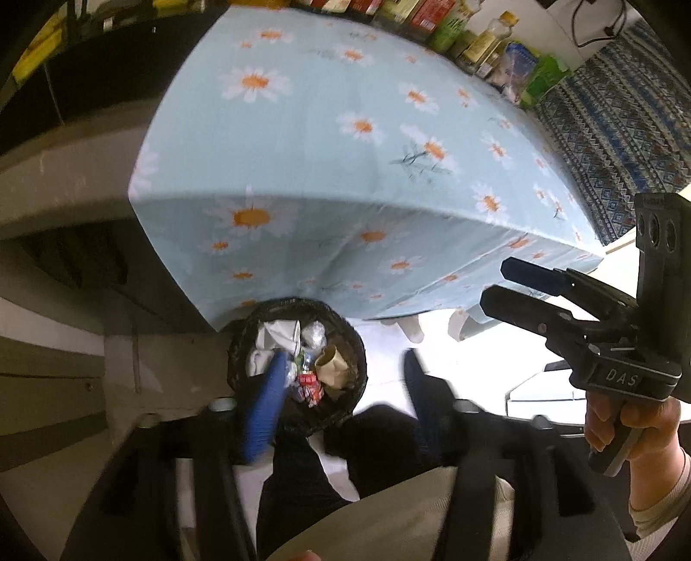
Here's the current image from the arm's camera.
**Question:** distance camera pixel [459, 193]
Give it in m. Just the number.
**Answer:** 0.211

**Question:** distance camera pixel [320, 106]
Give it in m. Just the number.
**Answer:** 0.181

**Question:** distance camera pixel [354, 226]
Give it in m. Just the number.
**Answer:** 0.205

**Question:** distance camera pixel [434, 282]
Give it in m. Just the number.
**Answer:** 0.413

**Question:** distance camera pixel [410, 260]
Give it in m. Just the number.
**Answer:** 0.304

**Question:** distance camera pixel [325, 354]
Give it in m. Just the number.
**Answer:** 0.516

